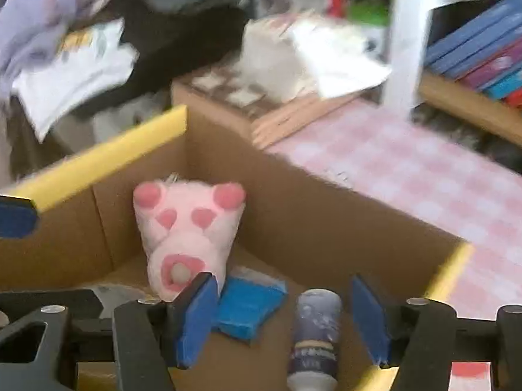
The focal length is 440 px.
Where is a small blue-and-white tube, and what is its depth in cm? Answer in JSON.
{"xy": [313, 339], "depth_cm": 27.4}
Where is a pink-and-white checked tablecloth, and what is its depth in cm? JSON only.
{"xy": [444, 186], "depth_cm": 46.6}
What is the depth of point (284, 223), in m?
0.321
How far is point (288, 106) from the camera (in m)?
0.498
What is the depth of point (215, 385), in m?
0.276
